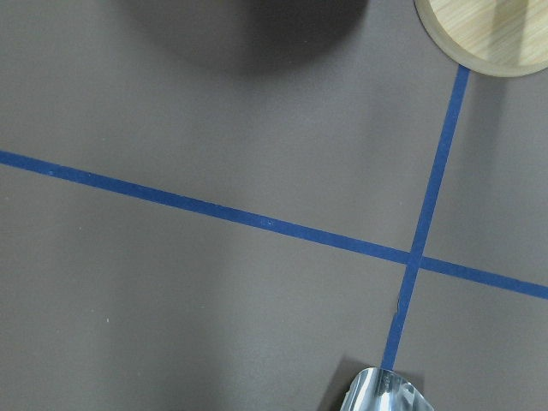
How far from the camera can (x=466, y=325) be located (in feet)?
1.04

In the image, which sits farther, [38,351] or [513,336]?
[513,336]

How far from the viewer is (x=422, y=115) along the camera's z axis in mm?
312

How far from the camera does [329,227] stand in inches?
12.17

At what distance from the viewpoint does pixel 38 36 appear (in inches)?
11.62

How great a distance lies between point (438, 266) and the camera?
314mm

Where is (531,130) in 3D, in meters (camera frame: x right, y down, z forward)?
(0.206, -0.059, 0.318)

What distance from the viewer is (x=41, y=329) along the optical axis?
297mm

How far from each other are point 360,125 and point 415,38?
82 mm

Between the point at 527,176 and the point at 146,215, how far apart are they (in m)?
0.30

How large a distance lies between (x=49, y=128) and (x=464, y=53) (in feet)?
1.05

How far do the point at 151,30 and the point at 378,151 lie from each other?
19.6 centimetres

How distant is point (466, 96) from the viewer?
31.5cm

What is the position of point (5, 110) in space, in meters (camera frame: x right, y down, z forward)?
(-0.201, -0.070, 0.294)

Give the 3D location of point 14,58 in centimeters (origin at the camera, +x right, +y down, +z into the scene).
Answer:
(-19.4, -10.9, 29.4)

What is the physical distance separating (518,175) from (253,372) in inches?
10.31

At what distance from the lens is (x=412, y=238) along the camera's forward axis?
31.3 centimetres

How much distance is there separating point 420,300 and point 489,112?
15.9 cm

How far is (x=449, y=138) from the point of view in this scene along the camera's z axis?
31.4cm
